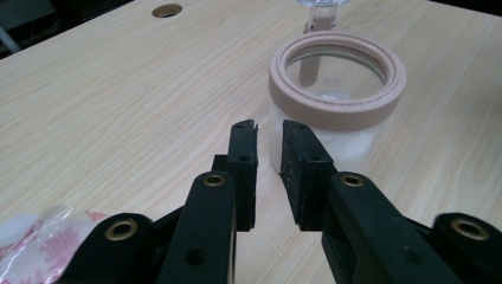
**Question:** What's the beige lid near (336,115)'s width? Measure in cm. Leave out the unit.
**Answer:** 7.2

